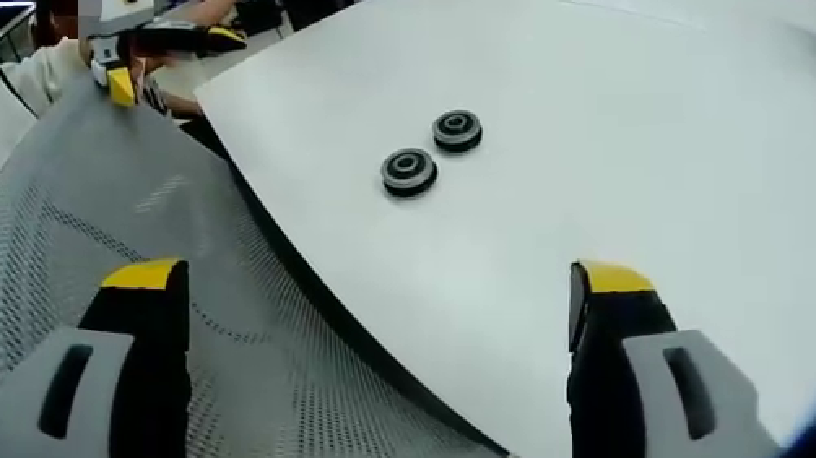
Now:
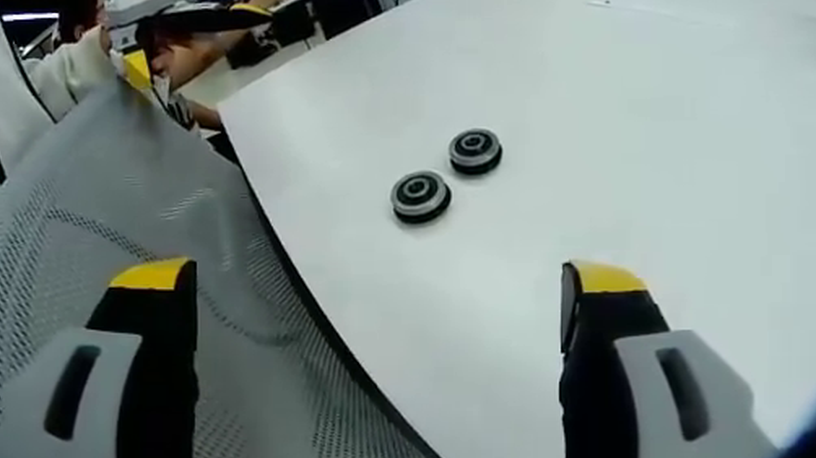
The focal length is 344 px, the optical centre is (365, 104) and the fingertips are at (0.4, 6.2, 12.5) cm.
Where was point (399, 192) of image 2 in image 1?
[389, 166]
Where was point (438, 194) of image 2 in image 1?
[425, 169]
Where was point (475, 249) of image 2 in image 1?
[463, 224]
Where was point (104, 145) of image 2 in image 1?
[86, 144]
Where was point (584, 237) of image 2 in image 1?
[567, 223]
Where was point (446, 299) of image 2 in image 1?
[438, 265]
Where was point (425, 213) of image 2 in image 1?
[413, 187]
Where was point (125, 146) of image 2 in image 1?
[106, 145]
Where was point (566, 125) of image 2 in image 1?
[541, 111]
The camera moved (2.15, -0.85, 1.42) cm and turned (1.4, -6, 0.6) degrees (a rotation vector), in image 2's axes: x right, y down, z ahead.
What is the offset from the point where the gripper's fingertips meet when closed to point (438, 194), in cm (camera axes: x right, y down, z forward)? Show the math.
Match in image 1: (425, 169)
Lens distortion: small
With the camera's turn undone = (425, 169) rotated by (-1.4, 6, -0.6) degrees = (464, 179)
Parallax in x = 464 − 438 = 26 px
Pixels from centre = 464 − 365 = 99 px
Depth = (focal length × move right − pixels from centre × move ahead) ÷ parallax = (344 × 2.15 − 99 × 1.42) ÷ 26 = (739.6 − 140.58) ÷ 26 = 599.02 ÷ 26 = 23.0 cm
Right of the camera ≈ 5.1 cm
Down from the camera ≈ 6.2 cm
Offset = (right, down, depth) − fingertips = (5.1, 6.2, 23.0) − (0.4, 6.2, 12.5) = (4.7, 0.0, 10.5) cm
Is that point where the fingertips would close? no
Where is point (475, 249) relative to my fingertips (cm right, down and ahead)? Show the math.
Match in image 1: (463, 224)
Lens distortion: too large to triangulate
Depth ≈ 20.4 cm
Right of the camera ≈ 7.2 cm
Down from the camera ≈ 9.5 cm
Offset = (right, down, depth) − fingertips = (7.2, 9.5, 20.4) − (0.4, 6.2, 12.5) = (6.8, 3.3, 7.9) cm
Is that point where the fingertips would close? no
